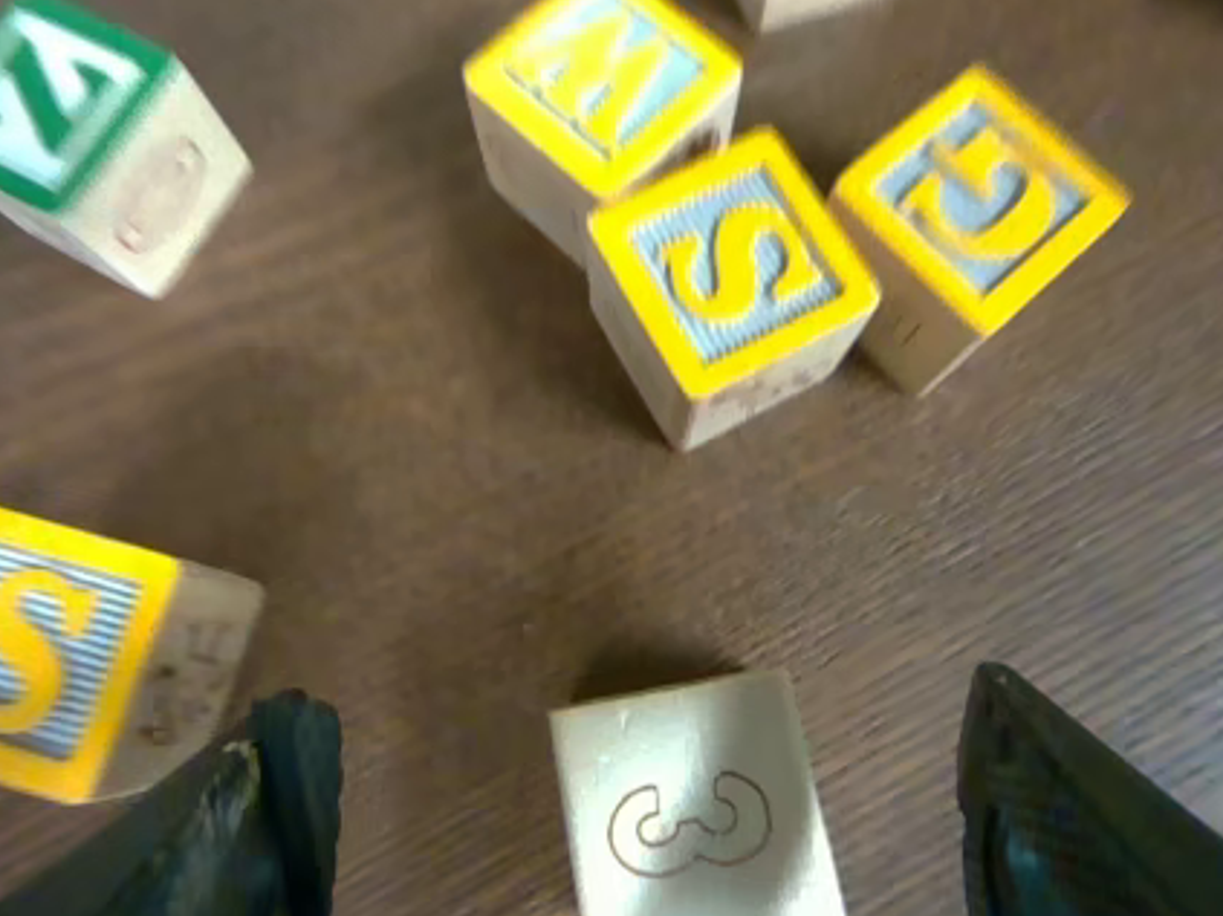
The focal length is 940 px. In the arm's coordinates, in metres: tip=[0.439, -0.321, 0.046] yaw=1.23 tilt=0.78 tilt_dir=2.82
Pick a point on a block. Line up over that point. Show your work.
Block: at (67, 651)
Going straight down, the gripper lands at: (613, 735)
Error right in the image ≈ -0.068 m
Error up in the image ≈ 0.010 m
Image right, in the arm's axes = (cos(yaw), sin(yaw)) = (cos(1.23), sin(1.23)) = (0.334, 0.942)
Image up, in the arm's axes = (-sin(yaw), cos(yaw)) = (-0.942, 0.334)
Move = error right * image right + error up * image up = -0.068 * (0.334, 0.942) + 0.010 * (-0.942, 0.334) = (-0.032, -0.061) m
Target = tip + move = (0.439, -0.321) + (-0.032, -0.061) = (0.407, -0.382) m
Distance to move = sqrt((-0.032)^2 + (-0.061)^2) = 0.069 m
Lined up before the move (within 0.02 m)? 0.069 >= 0.02, so no
